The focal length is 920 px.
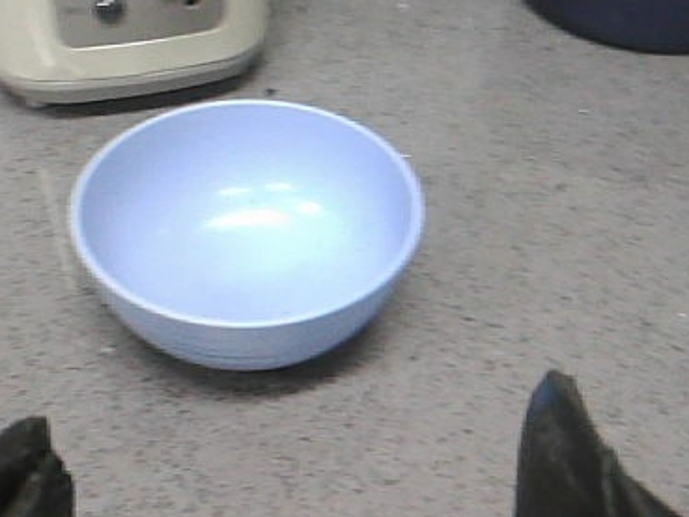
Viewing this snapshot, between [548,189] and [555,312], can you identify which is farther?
[548,189]

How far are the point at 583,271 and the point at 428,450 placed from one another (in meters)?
0.124

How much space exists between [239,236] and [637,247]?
0.596 feet

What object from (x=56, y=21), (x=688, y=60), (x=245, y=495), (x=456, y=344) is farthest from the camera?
(x=688, y=60)

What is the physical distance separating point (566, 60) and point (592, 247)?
16.1 centimetres

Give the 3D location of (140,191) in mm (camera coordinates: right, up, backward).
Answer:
(-85, 28, -384)

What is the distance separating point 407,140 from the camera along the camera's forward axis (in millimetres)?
482

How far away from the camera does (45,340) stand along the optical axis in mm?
370

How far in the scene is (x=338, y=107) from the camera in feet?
1.644

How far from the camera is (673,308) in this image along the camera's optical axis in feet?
1.313

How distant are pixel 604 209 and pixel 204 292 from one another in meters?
0.197

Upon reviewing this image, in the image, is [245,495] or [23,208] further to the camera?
[23,208]

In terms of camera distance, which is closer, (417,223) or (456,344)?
(417,223)

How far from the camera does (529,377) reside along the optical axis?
36.8cm

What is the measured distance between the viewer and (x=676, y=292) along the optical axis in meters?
0.408

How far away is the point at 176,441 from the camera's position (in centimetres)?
33.7

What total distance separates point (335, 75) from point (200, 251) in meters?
0.172

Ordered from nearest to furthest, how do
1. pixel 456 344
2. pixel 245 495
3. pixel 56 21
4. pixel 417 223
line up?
pixel 245 495 < pixel 417 223 < pixel 456 344 < pixel 56 21

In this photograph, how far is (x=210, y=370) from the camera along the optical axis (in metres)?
0.364

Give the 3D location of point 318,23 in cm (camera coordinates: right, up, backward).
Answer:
(-1.6, 14.2, -56.3)

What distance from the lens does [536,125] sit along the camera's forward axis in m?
0.496

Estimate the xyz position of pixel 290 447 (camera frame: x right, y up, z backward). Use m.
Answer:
(-0.020, -0.070, -0.339)

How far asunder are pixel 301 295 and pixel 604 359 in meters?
0.126
